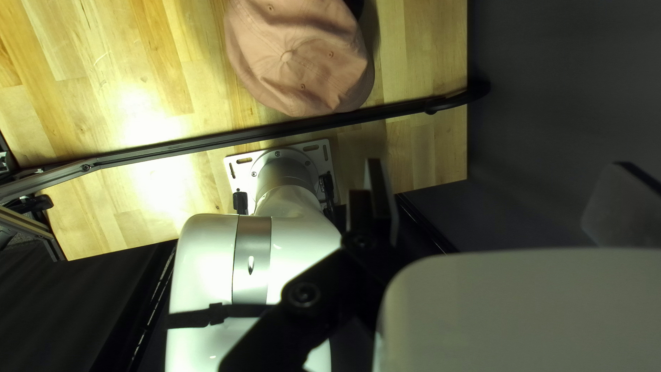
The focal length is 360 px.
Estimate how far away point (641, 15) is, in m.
0.35
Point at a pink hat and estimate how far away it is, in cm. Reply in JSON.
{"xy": [300, 51], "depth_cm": 45.8}
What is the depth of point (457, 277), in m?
0.07
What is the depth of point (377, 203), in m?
0.11
